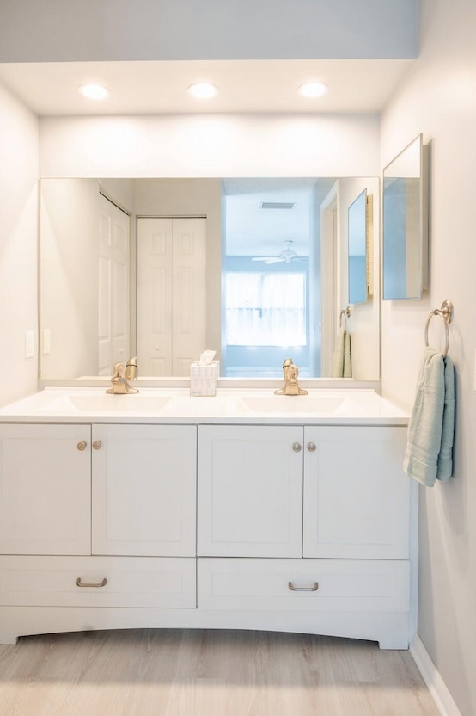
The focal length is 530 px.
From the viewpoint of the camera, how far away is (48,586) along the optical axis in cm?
199

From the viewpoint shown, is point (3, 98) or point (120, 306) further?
point (120, 306)

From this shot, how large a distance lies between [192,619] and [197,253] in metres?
1.51

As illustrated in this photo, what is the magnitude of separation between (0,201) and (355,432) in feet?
5.35

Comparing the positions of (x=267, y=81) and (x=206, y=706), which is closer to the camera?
(x=206, y=706)

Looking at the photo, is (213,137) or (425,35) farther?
(213,137)

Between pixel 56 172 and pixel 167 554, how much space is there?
1.75 metres

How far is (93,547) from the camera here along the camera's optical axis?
197cm

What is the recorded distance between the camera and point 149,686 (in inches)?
70.6

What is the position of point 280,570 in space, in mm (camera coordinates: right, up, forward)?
(154, -764, 1957)

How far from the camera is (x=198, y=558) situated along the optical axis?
197cm

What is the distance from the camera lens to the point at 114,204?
244 cm

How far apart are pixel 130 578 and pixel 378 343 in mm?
1424

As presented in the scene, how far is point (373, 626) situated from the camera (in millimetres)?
1966

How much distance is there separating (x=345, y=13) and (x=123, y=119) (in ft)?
3.51

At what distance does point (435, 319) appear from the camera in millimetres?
1746

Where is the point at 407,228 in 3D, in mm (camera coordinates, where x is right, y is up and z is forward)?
(620, 473, 1932)

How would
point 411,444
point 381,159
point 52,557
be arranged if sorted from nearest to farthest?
point 411,444 → point 52,557 → point 381,159

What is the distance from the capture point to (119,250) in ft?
8.11

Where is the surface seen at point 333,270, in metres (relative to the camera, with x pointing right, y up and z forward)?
(0.44, 0.40, 2.46)

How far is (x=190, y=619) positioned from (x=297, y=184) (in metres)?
1.85

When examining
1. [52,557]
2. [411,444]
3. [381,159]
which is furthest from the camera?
[381,159]

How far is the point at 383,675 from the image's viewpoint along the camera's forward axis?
184 centimetres
